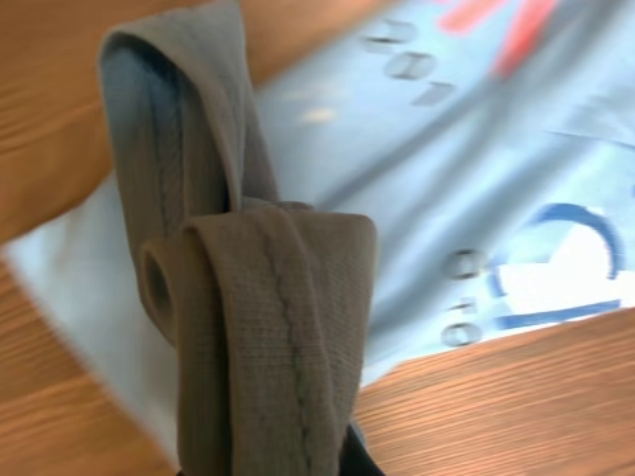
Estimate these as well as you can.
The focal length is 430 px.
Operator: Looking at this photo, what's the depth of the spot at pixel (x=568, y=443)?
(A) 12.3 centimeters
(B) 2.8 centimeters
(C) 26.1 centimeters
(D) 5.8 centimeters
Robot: (C) 26.1 centimeters
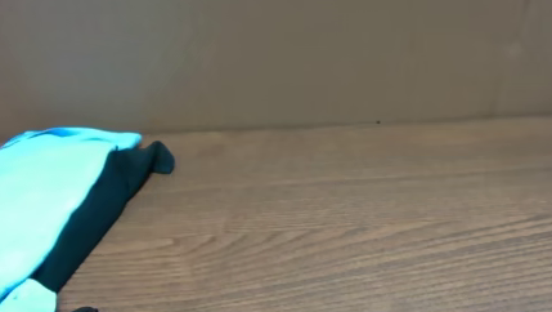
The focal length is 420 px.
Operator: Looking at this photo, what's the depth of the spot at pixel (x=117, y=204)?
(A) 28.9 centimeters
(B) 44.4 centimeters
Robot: (B) 44.4 centimeters
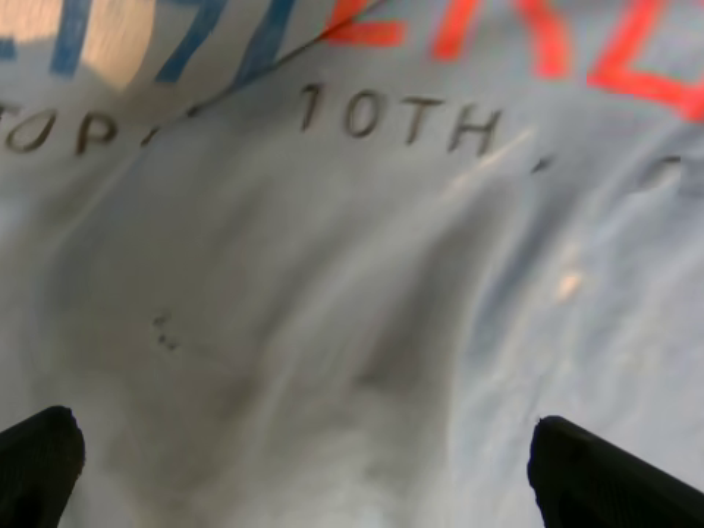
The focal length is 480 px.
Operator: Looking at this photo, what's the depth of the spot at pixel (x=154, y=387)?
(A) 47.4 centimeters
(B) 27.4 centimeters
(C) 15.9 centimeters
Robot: (C) 15.9 centimeters
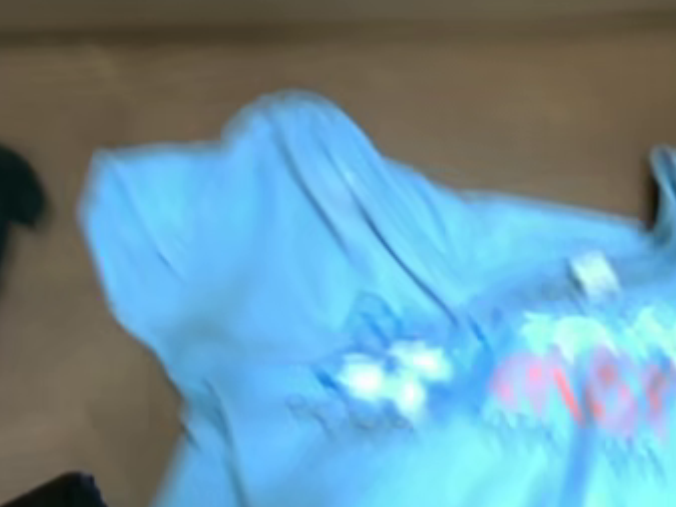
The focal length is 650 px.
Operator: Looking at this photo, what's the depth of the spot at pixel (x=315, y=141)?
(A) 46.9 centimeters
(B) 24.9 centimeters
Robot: (A) 46.9 centimeters
